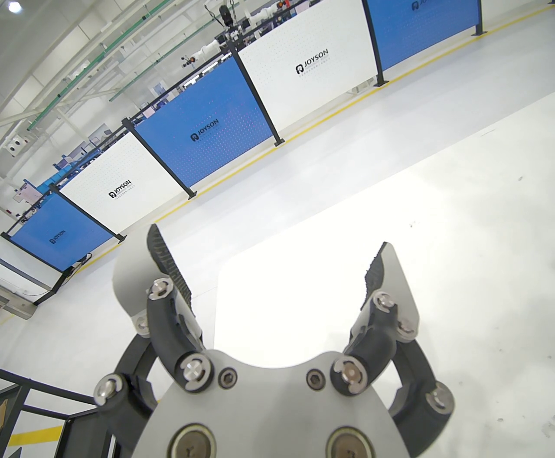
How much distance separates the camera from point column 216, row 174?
It's 2.82 m away.
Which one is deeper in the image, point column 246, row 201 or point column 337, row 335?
I'd go with point column 246, row 201.
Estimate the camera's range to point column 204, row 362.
It's roughly 0.06 m from the lens.
